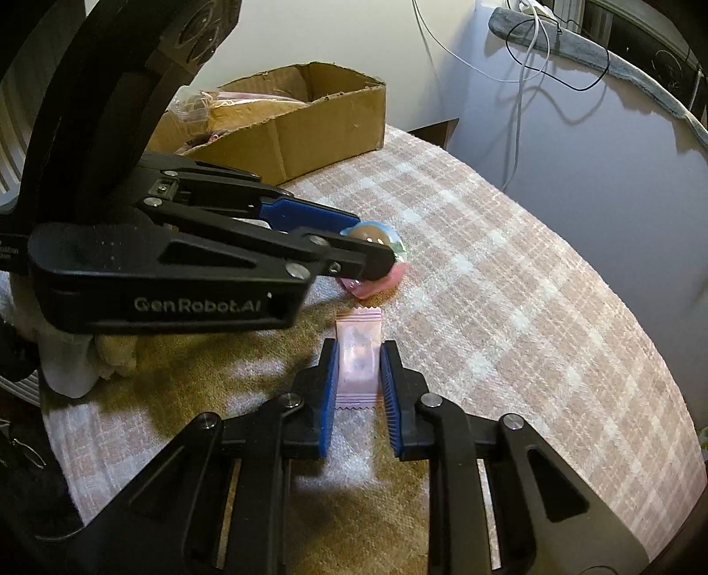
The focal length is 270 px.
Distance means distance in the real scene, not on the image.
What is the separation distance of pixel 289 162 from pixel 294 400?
0.565 feet

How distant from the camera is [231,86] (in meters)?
0.236

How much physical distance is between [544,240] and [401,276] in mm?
122

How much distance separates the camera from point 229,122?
0.166 metres

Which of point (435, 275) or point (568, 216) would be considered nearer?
point (435, 275)

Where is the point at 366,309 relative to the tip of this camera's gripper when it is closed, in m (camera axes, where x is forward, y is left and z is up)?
(0.004, -0.004, 0.022)

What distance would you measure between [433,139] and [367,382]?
2.238 feet

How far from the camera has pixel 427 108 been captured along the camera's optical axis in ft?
1.602

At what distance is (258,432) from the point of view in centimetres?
6.2

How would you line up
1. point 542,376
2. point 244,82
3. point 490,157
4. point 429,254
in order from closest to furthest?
point 542,376
point 429,254
point 244,82
point 490,157

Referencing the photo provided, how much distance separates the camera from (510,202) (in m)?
0.189

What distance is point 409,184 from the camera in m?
0.197

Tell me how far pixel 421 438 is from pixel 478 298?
0.097 metres

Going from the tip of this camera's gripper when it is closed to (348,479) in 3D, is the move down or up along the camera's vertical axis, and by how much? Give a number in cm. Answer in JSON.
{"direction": "down", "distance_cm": 5.0}

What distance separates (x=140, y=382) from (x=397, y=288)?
16.1 cm

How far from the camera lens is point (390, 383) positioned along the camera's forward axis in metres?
0.091

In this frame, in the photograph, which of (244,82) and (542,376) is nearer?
(542,376)

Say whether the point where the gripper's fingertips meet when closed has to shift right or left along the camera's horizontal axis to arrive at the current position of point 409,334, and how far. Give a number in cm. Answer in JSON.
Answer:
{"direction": "right", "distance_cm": 2.5}

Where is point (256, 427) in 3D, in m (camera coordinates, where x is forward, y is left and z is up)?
(0.064, 0.028, -0.041)

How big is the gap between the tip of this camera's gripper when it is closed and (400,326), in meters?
0.026

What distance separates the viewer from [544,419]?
101 mm

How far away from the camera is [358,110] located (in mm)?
184

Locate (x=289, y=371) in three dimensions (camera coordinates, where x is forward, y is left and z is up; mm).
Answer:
(123, 32, -44)

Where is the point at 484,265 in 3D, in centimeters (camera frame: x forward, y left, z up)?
(15.4, -7.9, 0.9)

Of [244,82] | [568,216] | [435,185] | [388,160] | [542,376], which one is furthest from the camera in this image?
[568,216]

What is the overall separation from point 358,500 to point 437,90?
64.4cm
